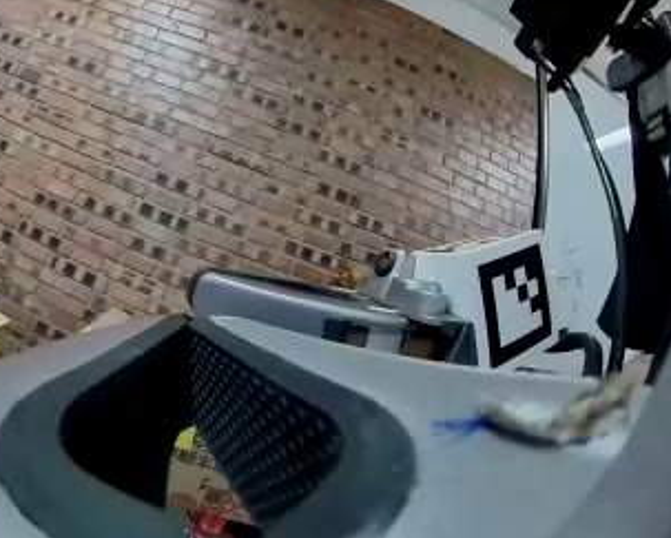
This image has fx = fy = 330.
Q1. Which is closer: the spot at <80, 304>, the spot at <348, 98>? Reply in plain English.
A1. Depth-wise, of the spot at <80, 304> and the spot at <348, 98>, the nearer is the spot at <80, 304>.

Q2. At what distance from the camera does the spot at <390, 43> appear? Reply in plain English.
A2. Relative to the camera, the spot at <390, 43> sits at a depth of 1354 millimeters.

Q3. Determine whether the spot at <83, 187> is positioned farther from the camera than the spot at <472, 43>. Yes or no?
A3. No.

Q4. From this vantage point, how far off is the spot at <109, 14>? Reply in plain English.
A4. Relative to the camera, the spot at <109, 14> sits at a depth of 861 millimeters.

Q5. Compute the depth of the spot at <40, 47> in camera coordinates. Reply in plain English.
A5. The distance from the camera to the spot at <40, 47> is 767 millimeters.

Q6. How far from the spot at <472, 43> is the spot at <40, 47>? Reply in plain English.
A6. The spot at <40, 47> and the spot at <472, 43> are 2146 millimeters apart.

